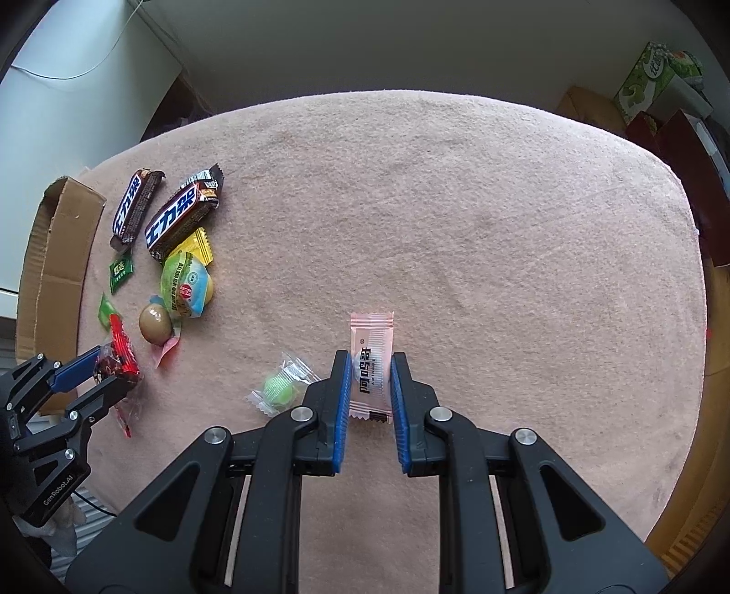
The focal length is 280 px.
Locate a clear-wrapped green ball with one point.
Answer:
(278, 388)

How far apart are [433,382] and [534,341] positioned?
0.057 m

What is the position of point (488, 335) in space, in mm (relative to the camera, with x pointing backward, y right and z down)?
(-129, 61, 23)

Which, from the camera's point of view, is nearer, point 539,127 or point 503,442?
point 503,442

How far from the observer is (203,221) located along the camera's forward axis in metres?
0.164

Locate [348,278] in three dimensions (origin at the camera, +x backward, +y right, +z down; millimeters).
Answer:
(-145, -9, -6)

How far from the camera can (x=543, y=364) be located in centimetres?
12.2

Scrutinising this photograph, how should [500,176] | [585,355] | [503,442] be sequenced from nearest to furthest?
1. [503,442]
2. [585,355]
3. [500,176]

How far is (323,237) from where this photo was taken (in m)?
0.150

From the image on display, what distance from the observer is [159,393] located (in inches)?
5.95

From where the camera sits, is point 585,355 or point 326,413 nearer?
point 326,413

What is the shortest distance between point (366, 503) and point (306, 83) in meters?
0.795

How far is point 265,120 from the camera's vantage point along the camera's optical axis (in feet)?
0.565

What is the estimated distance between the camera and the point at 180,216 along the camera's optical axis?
5.83 inches

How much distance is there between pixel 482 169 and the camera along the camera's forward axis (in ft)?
0.471

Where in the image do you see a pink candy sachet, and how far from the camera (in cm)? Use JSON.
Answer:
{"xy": [370, 338], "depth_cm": 12.4}

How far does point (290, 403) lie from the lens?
0.435 ft

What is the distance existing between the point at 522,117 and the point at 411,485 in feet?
0.783

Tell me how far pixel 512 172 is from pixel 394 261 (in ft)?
0.299
